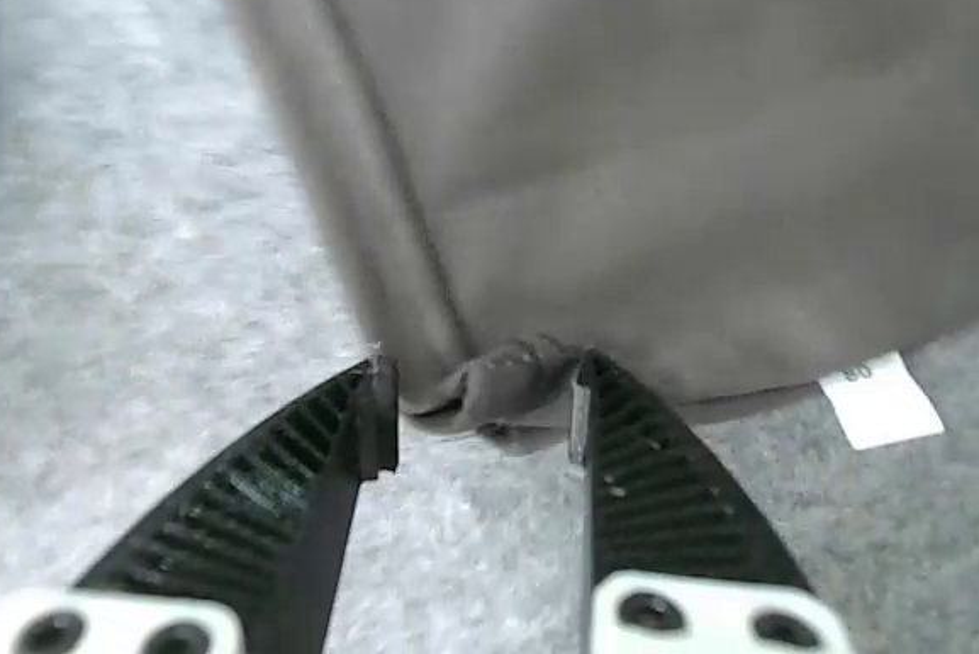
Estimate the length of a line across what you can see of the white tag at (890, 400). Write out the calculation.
Physical size ≈ 1.6 cm
Edge pixels: (841, 426), (918, 387)
Size in pixels = √((918 - 841)² + (426 - 387)²) = 86 px
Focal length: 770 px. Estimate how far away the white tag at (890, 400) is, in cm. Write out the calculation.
Distance = focal length · physical size / size in pixels = 770 · 1.6 / 86 = 14.3 cm
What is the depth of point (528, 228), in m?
0.135
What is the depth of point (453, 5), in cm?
13.4
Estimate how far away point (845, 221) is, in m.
0.130
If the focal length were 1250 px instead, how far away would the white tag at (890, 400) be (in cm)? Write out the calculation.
Distance = focal length · physical size / size in pixels = 1250 · 1.6 / 86 = 23.3 cm
